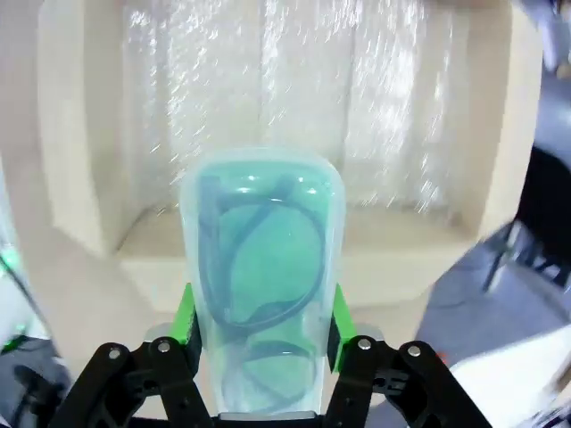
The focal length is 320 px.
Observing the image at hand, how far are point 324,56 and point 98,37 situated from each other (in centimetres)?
20.7

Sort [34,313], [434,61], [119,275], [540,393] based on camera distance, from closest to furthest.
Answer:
1. [434,61]
2. [119,275]
3. [34,313]
4. [540,393]

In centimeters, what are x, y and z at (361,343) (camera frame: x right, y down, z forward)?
(2.7, 4.3, 10.6)

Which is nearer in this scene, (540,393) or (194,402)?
(194,402)

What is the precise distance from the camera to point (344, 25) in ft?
0.91

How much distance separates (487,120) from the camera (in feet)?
0.89

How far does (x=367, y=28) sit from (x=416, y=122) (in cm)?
11.4

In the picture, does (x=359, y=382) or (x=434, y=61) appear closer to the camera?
(x=359, y=382)

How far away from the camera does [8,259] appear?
1.546 ft

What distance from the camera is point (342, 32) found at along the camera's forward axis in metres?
0.28

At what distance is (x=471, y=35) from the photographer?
0.26 m

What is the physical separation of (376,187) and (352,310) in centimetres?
18.1

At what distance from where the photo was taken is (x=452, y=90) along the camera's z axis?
304mm

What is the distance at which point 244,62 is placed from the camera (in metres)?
0.28

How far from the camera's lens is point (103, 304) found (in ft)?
1.24

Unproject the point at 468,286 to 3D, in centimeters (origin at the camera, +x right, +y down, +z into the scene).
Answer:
(93.9, 34.1, 145.5)

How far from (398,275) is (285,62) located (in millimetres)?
246
